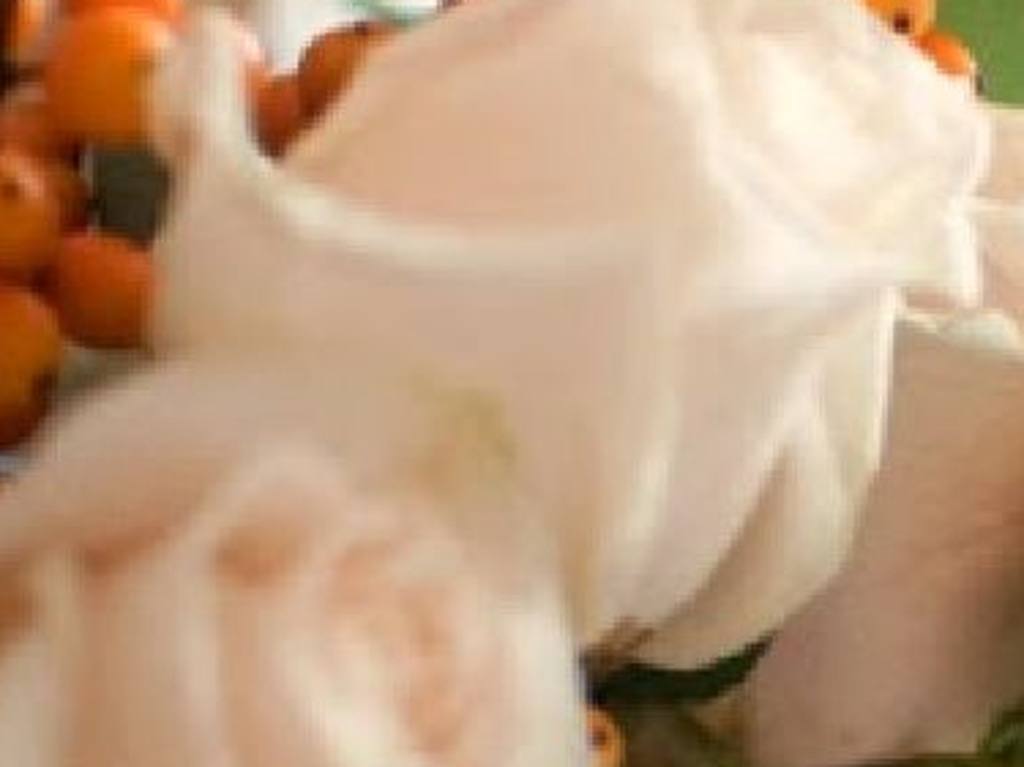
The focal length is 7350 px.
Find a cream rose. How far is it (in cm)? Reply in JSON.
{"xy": [615, 252], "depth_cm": 47.3}
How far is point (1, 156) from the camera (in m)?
0.496
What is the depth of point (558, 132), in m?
0.485
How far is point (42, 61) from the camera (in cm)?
50.2
